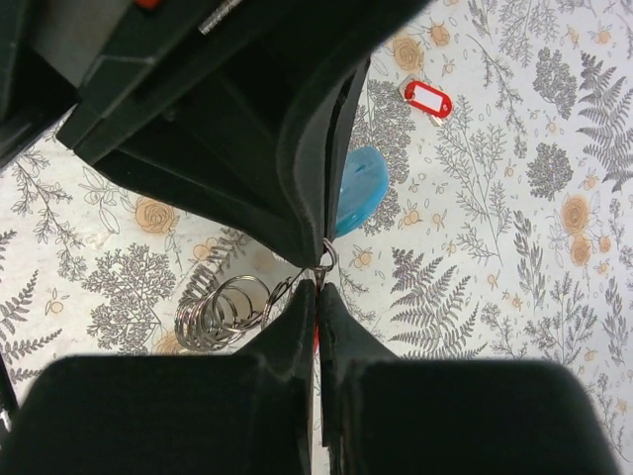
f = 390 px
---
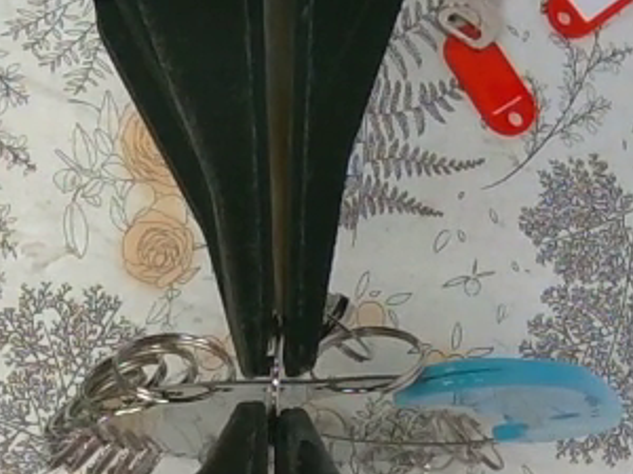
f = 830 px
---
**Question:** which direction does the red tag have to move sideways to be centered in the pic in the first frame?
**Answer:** left

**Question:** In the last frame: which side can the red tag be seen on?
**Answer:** right

